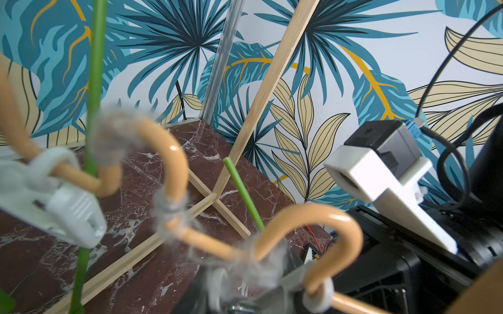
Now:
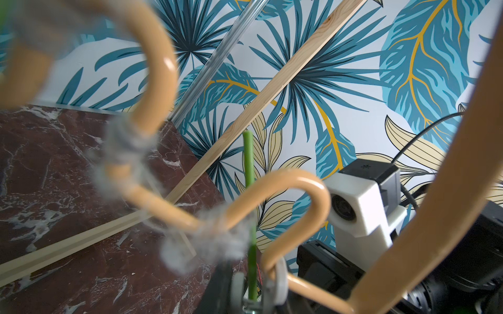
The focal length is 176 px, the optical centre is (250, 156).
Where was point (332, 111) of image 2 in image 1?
[367, 49]
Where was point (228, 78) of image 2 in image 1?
[241, 58]
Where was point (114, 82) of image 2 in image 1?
[147, 101]
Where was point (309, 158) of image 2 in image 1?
[348, 114]
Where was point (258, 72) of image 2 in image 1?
[270, 38]
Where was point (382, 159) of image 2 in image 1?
[446, 88]
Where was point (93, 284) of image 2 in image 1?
[175, 269]
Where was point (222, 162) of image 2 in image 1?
[257, 143]
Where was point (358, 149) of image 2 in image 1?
[409, 85]
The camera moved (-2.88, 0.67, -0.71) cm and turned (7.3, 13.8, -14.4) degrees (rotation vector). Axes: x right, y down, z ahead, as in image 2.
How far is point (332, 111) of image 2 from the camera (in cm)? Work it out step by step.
Same point in image 1: (367, 49)
Lens distortion: small, but non-square pixels can throw off triangulation
Estimated depth ≈ 55.8 cm
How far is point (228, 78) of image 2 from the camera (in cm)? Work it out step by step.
Same point in image 1: (241, 58)
Lens distortion: small, but non-square pixels can throw off triangulation
Estimated depth ≈ 69.2 cm
